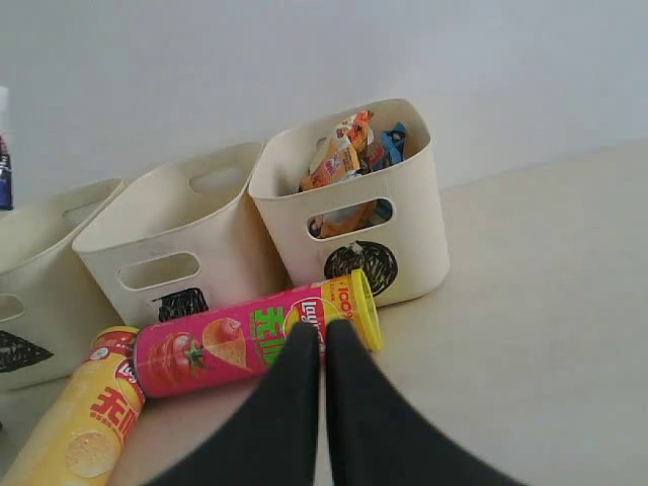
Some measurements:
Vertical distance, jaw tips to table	218 millimeters
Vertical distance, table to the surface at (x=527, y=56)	140 millimeters
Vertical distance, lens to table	297 millimeters
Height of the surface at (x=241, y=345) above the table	50 millimeters
